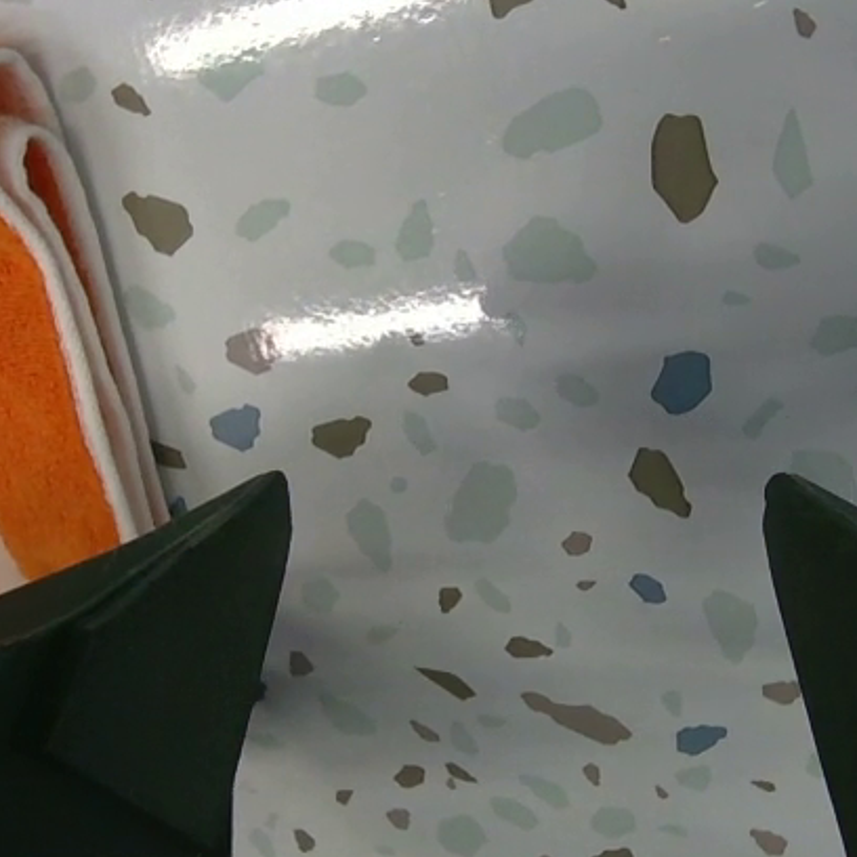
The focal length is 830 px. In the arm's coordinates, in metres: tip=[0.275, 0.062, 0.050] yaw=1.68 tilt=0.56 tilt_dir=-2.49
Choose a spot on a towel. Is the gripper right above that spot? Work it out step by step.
Towel: pixel (1, 467)
Where the gripper would land: (587, 402)
Gap right in the image ≈ -0.163 m
Gap up in the image ≈ -0.032 m
Image right, in the arm's axes = (cos(yaw), sin(yaw)) = (cos(1.68), sin(1.68)) = (-0.109, 0.994)
Image up, in the arm's axes = (-sin(yaw), cos(yaw)) = (-0.994, -0.109)
Move = gap right × image right + gap up × image up = -0.163 × (-0.109, 0.994) + (-0.032) × (-0.994, -0.109) = (0.050, -0.159) m
Target = tip + move = (0.275, 0.062) + (0.050, -0.159) = (0.325, -0.097) m
Distance to move = √(0.050² + (-0.159)²) = 0.167 m
Lined up (within 0.02 m)? 0.167 ≥ 0.02, so no
